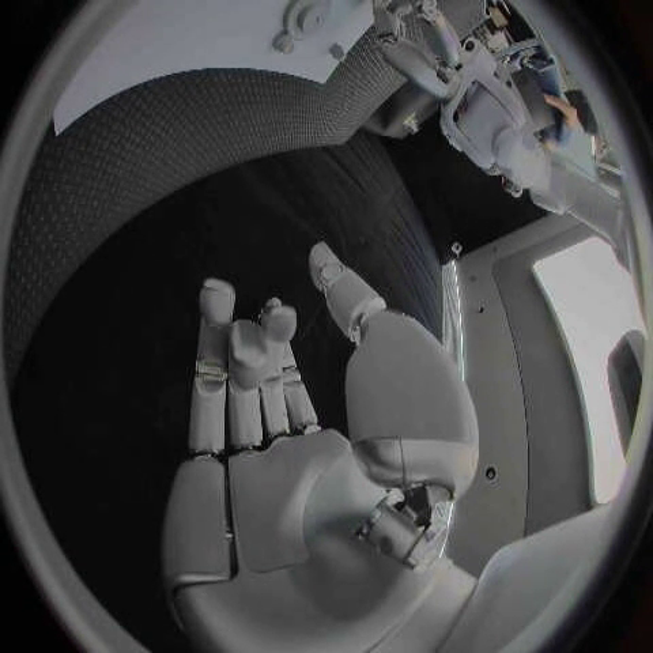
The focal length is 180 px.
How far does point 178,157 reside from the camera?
0.536ft

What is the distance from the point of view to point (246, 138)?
0.25 metres

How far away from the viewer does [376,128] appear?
105.5cm

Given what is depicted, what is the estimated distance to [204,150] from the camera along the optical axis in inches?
7.64

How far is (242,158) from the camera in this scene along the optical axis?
287 mm

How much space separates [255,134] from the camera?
0.827 ft

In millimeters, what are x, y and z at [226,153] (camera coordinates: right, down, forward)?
(-163, -239, 238)

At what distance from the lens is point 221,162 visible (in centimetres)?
24.8

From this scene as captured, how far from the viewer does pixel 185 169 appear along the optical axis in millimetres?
192

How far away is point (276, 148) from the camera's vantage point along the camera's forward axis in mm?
348
